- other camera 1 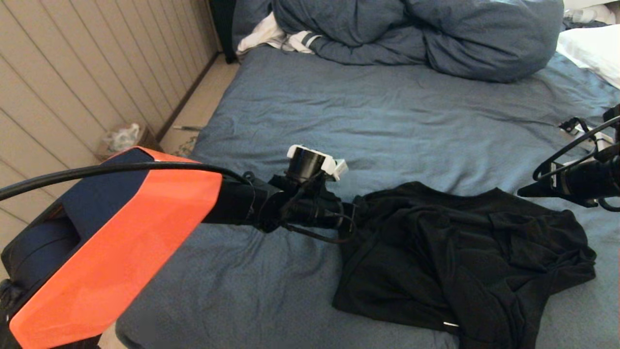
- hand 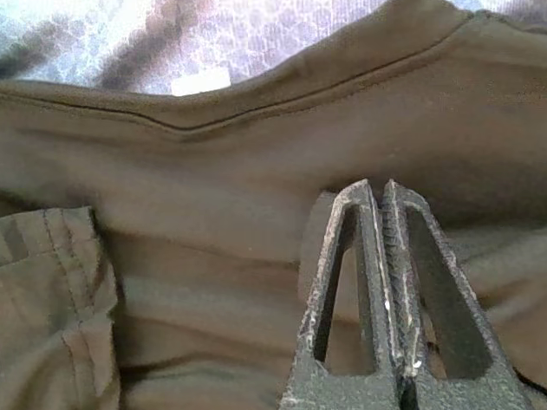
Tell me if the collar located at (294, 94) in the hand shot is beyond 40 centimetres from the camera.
nope
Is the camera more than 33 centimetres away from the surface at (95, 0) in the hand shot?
nope
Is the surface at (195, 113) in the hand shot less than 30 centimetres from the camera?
yep
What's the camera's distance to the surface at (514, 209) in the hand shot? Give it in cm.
18.5 centimetres
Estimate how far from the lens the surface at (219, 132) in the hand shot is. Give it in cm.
20.8 centimetres
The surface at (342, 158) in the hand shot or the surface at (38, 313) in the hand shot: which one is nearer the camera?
the surface at (342, 158) in the hand shot
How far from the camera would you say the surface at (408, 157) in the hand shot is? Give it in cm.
18.2 centimetres
